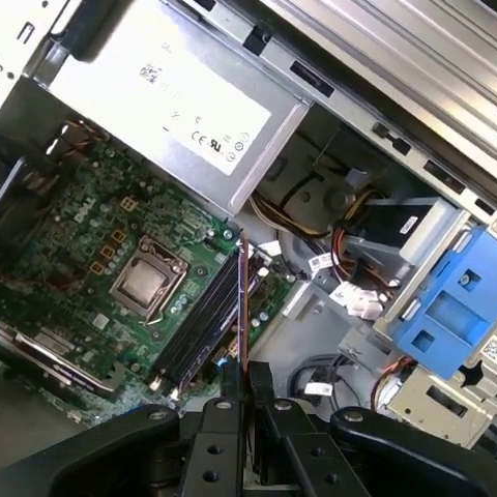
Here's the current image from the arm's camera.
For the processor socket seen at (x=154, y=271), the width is 50 mm.
